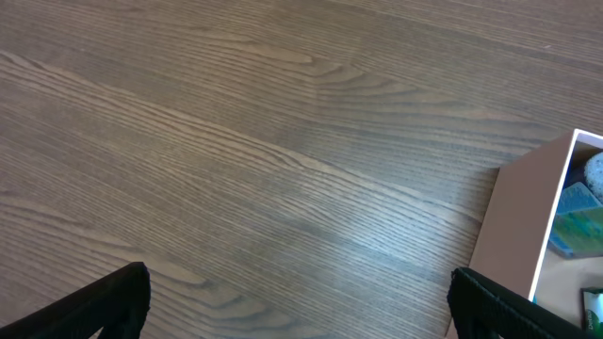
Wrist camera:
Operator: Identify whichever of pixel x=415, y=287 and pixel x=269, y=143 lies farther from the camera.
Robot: pixel x=269, y=143
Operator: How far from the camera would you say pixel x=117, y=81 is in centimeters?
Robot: roughly 39.1 cm
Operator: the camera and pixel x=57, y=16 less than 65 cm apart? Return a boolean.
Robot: true
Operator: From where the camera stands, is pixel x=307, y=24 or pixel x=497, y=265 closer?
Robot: pixel x=497, y=265
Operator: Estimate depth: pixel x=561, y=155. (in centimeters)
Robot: roughly 22.8 cm
